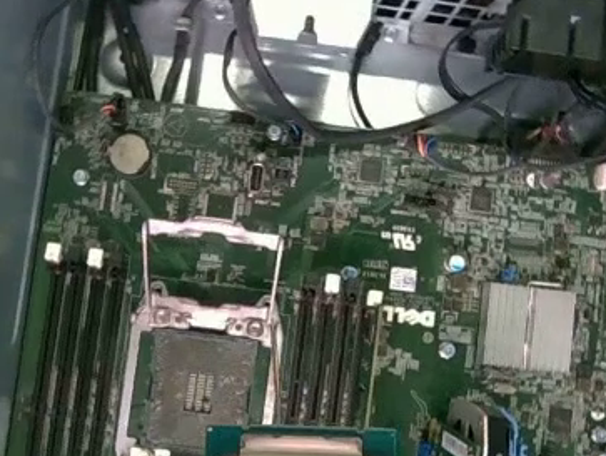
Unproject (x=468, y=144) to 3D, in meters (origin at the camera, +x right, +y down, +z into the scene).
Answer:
(0.085, -0.043, 0.350)

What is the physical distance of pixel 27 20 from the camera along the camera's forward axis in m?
0.280

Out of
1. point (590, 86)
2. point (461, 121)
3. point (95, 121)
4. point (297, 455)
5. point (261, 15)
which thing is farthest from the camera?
point (461, 121)

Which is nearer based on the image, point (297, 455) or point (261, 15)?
point (297, 455)

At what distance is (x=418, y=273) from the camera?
1.116 feet

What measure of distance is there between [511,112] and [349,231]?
10.4 cm

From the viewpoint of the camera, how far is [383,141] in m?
0.346

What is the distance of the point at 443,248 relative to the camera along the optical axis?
1.123 ft

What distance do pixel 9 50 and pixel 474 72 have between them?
0.237m

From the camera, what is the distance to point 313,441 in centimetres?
15.8

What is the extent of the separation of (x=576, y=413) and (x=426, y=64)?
7.77 inches

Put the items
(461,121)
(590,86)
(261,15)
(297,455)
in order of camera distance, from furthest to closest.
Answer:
(461,121) → (590,86) → (261,15) → (297,455)

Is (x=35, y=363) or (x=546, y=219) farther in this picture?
(x=546, y=219)

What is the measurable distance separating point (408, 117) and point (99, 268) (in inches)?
7.06

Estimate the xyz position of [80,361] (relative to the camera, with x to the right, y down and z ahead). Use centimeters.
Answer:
(-10.9, 6.6, 31.7)

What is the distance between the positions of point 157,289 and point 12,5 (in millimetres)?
145

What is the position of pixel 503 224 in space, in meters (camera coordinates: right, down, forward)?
(0.102, -0.002, 0.346)

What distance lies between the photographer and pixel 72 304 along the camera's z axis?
0.320m

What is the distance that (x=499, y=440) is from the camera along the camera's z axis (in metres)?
0.268

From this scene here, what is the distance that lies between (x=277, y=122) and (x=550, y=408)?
0.199m

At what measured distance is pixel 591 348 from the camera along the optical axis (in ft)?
1.128

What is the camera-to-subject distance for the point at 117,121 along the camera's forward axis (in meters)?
0.333

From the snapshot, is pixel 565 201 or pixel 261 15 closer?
pixel 261 15
